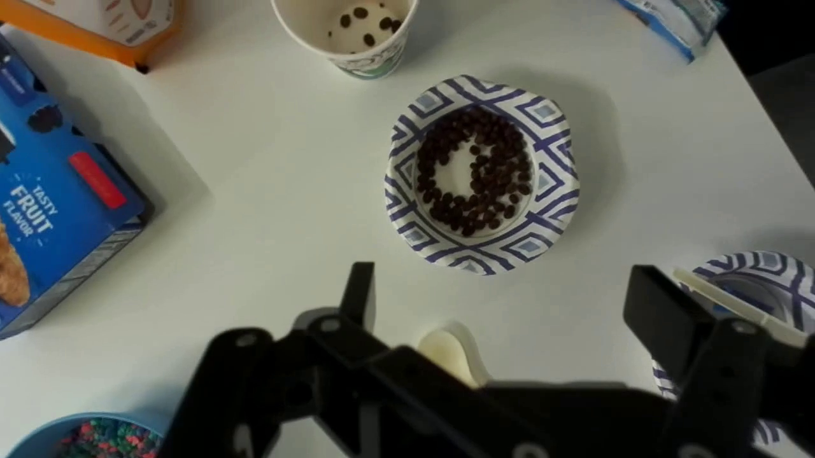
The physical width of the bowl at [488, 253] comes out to 0.14 metres.
